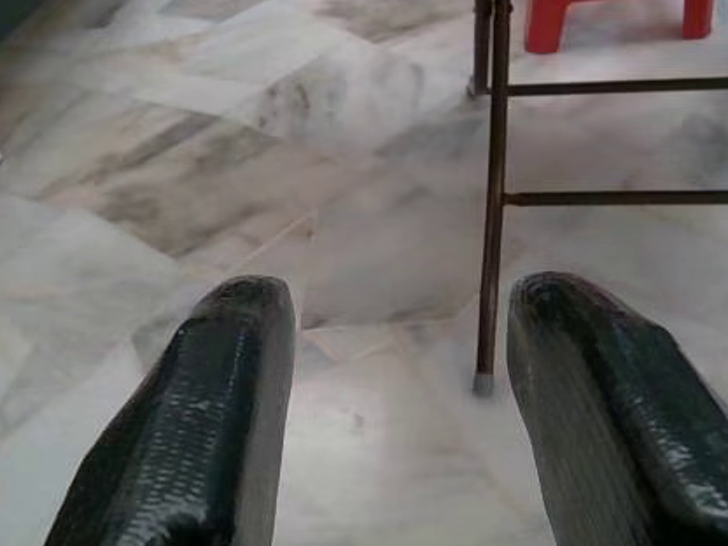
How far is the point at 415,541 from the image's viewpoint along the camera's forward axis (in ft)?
2.537

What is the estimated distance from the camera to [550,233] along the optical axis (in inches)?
40.97

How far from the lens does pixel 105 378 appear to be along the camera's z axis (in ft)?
3.144

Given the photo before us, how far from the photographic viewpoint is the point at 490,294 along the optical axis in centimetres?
86.2

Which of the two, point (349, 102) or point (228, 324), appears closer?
point (228, 324)

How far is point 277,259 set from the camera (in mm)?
1060

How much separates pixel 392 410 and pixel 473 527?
0.566ft

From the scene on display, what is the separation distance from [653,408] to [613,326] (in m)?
0.013

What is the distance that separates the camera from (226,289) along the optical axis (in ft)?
0.287

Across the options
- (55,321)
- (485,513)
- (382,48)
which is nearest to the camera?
(485,513)

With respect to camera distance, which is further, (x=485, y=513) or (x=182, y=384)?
(x=485, y=513)

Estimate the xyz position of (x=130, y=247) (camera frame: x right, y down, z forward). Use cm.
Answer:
(-37.0, -4.0, 111.5)

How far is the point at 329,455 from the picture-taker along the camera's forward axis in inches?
33.72

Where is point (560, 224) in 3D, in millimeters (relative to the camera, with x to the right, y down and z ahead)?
(290, -71, 1049)

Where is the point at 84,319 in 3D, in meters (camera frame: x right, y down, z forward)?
(-0.408, 0.068, 1.031)

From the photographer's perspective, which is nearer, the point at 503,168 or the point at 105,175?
the point at 503,168

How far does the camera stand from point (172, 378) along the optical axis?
68 millimetres

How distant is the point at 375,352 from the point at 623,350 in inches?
34.37

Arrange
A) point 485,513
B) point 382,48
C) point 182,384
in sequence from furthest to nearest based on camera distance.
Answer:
point 382,48 → point 485,513 → point 182,384

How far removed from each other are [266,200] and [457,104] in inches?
15.14

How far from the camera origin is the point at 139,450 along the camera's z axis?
60 millimetres

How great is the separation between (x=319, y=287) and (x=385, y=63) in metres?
0.555
